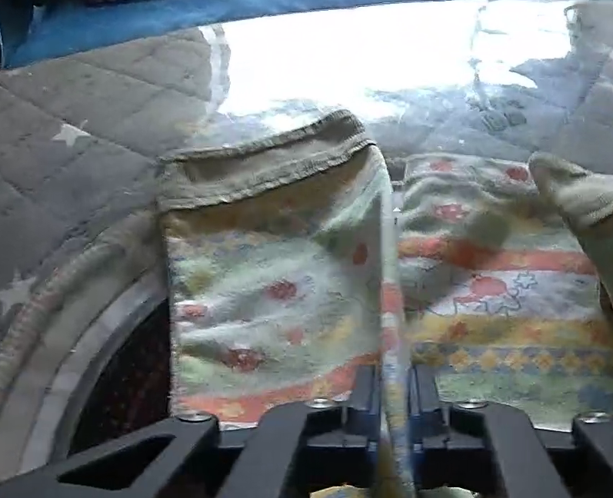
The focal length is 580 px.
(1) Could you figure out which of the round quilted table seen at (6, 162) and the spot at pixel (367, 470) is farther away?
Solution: the round quilted table seen at (6, 162)
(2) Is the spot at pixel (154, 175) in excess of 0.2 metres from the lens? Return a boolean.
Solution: true
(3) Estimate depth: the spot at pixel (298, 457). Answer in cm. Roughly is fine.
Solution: 9 centimetres
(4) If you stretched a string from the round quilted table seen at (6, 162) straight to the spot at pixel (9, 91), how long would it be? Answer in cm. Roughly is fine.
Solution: 12 centimetres
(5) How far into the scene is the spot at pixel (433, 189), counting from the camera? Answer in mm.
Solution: 257 millimetres
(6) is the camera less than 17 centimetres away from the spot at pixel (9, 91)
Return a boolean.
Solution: false
